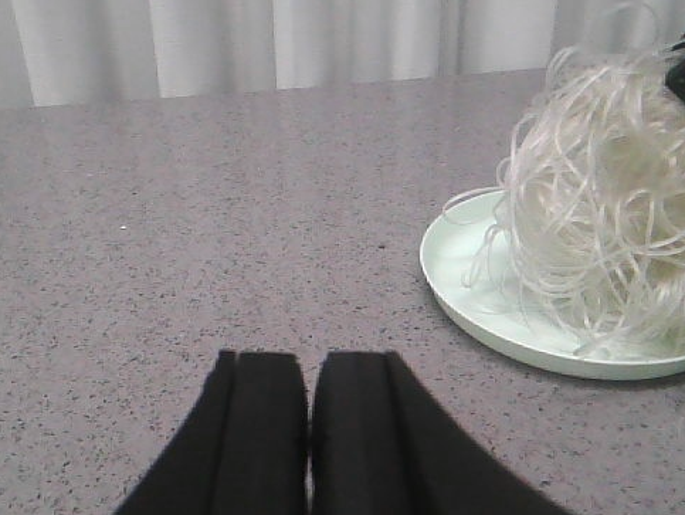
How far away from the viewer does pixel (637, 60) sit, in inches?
That's 12.8 in.
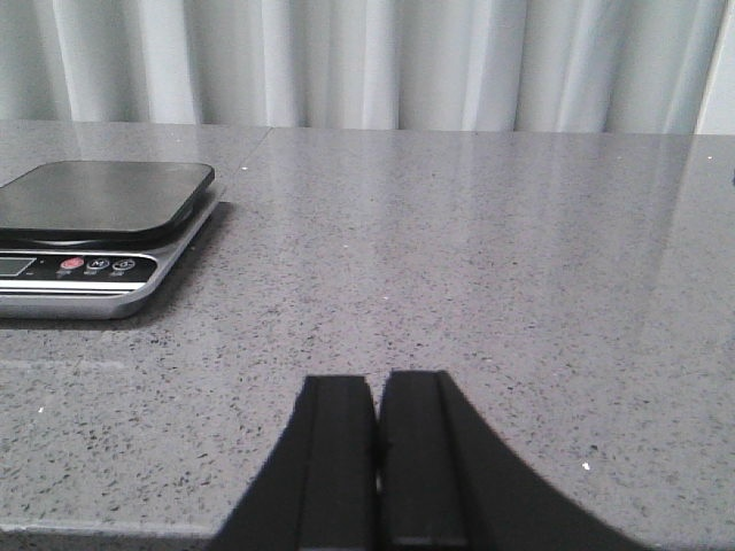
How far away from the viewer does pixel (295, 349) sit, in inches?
That's 11.4 in.
